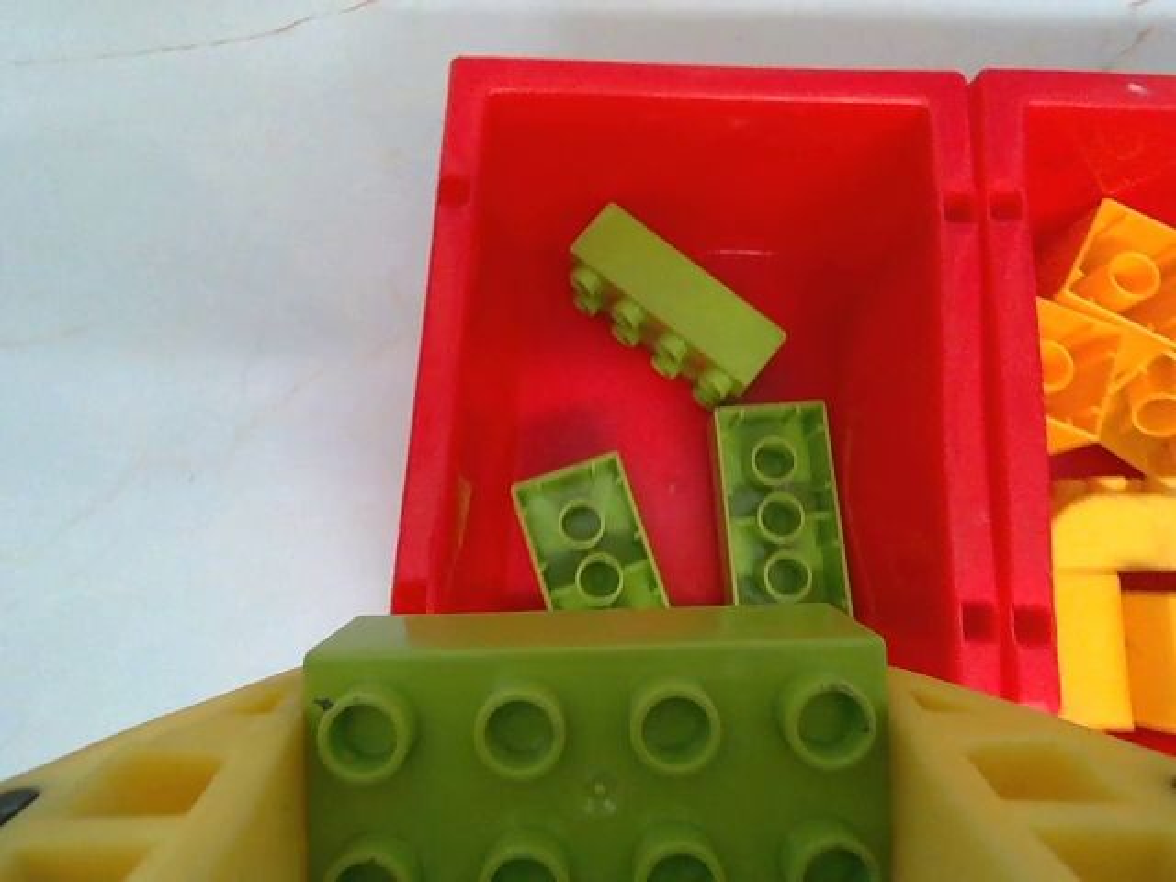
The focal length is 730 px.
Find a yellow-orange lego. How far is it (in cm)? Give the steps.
Pixel: (1079, 344)
Edges: (1078, 313), (1089, 443)
Size in pixels = √((1089 - 1078)² + (443 - 313)²) = 130 px
Physical size ≈ 3.4 cm
Depth = focal length · physical size / size in pixels = 730 · 3.4 / 130 = 19.1 cm
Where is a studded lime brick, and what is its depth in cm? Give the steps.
Pixel: (704, 743)
Edges: (307, 743), (886, 743)
Size in pixels = 886 - 307 = 579 px
Physical size ≈ 6.3 cm
Depth = focal length · physical size / size in pixels = 730 · 6.3 / 579 = 7.9 cm
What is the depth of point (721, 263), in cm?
23.0
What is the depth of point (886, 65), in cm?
24.9
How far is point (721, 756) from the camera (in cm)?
7.6
